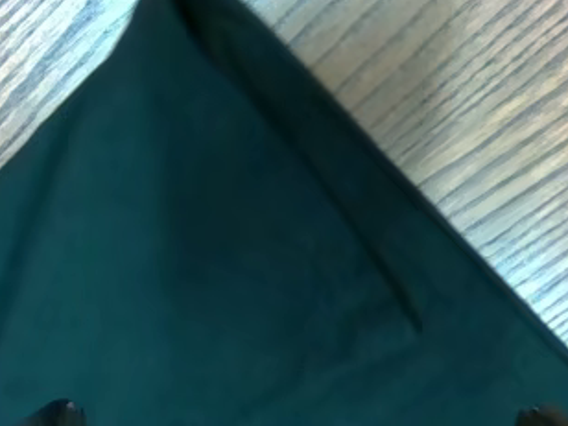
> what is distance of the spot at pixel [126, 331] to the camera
About 23.6cm
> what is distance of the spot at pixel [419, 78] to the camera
About 21.2cm
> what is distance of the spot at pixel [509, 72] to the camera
About 21.1cm
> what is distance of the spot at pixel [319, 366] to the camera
About 24.1cm
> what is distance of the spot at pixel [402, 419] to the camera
About 24.9cm
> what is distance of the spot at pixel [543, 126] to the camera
About 21.7cm
